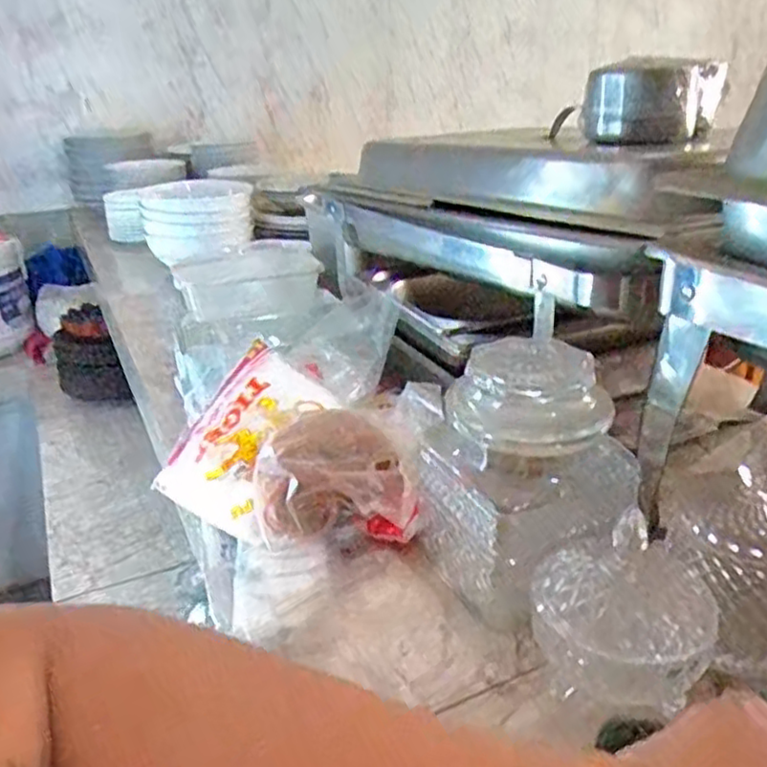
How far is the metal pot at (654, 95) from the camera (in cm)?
60.5
